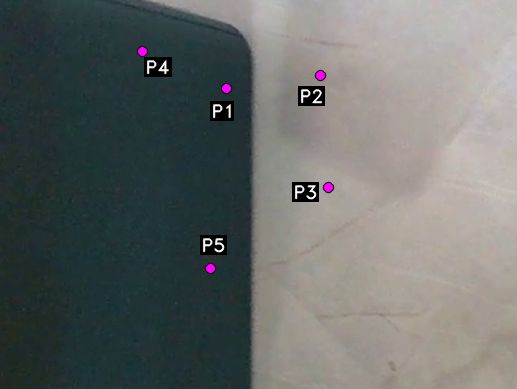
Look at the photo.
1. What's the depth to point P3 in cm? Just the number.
14.5
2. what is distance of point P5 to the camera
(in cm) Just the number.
14.6
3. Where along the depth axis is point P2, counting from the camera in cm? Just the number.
14.4
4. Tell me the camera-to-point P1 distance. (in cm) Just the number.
14.5
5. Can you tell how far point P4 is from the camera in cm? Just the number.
12.2
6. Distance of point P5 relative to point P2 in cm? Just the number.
5.1
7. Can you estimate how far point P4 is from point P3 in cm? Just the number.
5.1
